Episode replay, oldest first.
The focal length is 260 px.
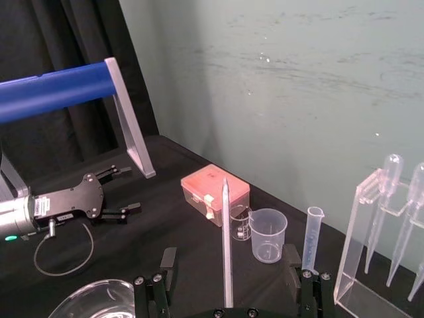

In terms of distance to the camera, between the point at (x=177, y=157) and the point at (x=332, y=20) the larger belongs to the point at (x=177, y=157).
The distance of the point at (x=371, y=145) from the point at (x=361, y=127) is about 4.6 cm.
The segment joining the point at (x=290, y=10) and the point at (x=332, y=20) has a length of 11.4 cm.
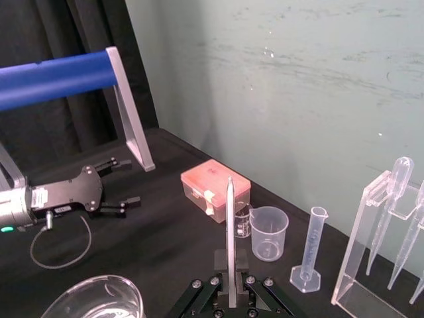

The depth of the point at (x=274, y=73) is 74.0 cm.
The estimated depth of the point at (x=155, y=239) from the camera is 45.5 cm.
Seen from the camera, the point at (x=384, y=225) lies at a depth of 25.5 cm.
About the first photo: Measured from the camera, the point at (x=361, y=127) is 60.2 cm away.
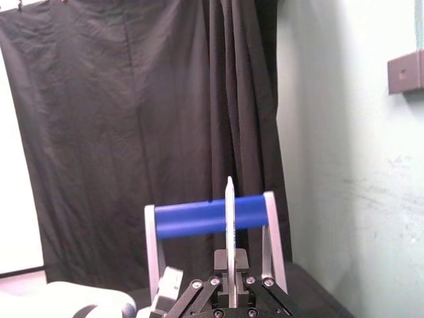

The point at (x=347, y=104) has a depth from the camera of 89.1 cm.
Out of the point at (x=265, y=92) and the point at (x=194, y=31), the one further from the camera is the point at (x=194, y=31).
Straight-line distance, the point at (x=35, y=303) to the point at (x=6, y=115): 135.1 cm.
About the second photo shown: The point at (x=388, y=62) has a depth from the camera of 50.7 cm.
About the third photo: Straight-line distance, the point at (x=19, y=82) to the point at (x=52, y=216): 74.6 cm.
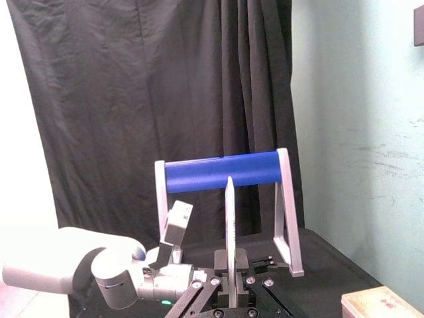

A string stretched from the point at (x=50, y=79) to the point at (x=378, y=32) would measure 149.2 cm.
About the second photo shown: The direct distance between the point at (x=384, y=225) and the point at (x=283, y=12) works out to 58.2 cm.
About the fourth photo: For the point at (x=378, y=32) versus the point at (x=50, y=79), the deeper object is the point at (x=50, y=79).
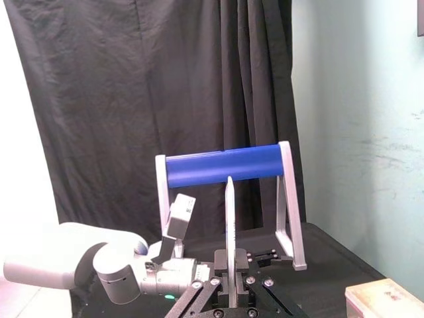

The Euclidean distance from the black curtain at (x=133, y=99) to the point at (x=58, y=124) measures 47.1 cm.
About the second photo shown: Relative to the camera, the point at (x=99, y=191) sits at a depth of 39.6 cm.
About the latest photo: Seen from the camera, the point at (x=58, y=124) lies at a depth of 139.9 cm.
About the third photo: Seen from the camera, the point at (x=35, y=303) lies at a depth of 42.0 cm.
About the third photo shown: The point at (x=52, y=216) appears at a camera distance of 144.3 cm.
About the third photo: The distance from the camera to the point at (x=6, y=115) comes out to 137.8 cm.
